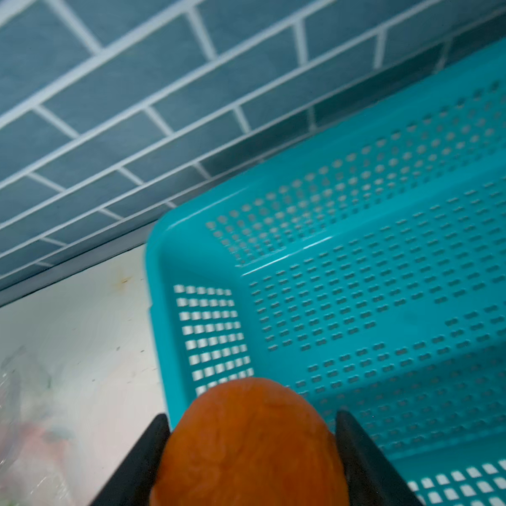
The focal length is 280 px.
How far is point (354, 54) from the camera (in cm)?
22.8
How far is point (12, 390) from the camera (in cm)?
38.3
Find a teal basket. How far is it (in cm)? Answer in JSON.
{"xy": [415, 271], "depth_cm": 26.0}
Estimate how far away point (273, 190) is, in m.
0.225
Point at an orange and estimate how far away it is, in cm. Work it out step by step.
Pixel: (248, 452)
Opposite edges: (167, 441), (334, 441)
Span in pixels = 334 - 167 = 167 px
Actual span ≈ 4.5 cm
Depth = focal length · actual span / span in pixels = 280 · 4.5 / 167 = 7.5 cm
